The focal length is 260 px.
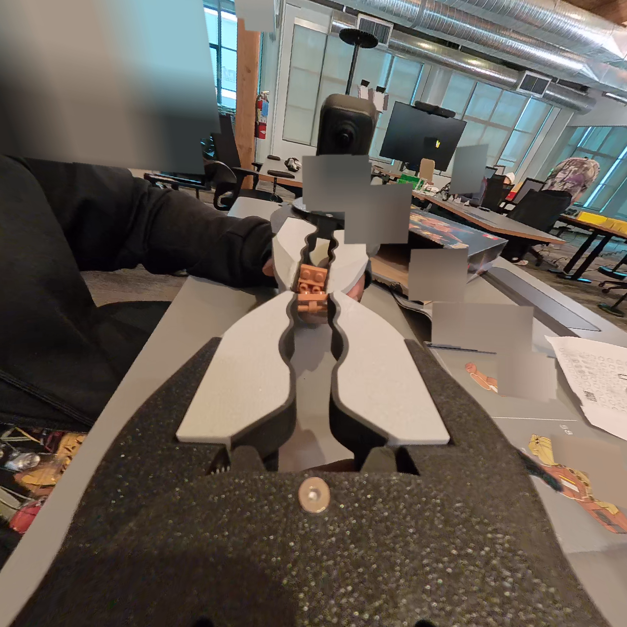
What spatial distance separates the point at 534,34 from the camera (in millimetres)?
3671

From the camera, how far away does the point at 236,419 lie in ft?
0.220

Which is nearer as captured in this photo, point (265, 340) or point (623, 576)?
point (265, 340)

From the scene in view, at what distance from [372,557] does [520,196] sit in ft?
14.434

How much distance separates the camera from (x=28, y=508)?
153 millimetres

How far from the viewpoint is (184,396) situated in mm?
73

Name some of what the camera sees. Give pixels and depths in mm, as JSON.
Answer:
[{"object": "orange-brown brick", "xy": [311, 303], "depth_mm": 141}, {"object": "box", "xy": [454, 234], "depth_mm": 526}, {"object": "printed sheet", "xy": [590, 380], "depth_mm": 309}]

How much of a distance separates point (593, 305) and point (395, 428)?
4.578 meters

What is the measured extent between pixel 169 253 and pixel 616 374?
1.913ft

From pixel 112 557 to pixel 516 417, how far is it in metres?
0.313

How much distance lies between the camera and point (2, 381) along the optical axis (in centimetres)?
15.5

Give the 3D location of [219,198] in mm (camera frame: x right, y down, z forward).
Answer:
(-754, -927, 2119)

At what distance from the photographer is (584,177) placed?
2.773m

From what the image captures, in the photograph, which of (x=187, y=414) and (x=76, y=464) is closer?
(x=187, y=414)

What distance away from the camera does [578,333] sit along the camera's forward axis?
43.9 cm

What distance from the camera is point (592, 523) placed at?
18.3cm

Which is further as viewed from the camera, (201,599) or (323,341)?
(323,341)

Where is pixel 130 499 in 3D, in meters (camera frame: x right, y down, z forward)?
(-0.036, 0.037, 0.052)
